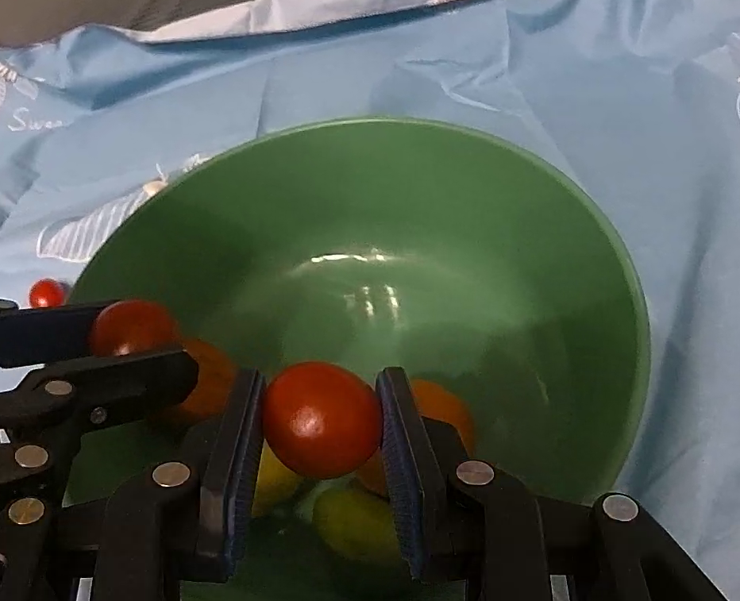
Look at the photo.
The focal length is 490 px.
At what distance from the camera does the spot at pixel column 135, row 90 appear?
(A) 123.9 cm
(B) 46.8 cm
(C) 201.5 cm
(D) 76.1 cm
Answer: (B) 46.8 cm
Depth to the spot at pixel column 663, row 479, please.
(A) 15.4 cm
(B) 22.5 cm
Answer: (A) 15.4 cm
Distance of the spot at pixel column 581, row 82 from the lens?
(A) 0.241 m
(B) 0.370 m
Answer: (B) 0.370 m
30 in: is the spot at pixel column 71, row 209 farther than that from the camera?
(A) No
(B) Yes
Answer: (A) No
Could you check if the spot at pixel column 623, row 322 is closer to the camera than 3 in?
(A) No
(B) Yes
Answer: (A) No
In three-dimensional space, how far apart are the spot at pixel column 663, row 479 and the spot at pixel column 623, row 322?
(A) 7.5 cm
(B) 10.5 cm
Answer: (A) 7.5 cm
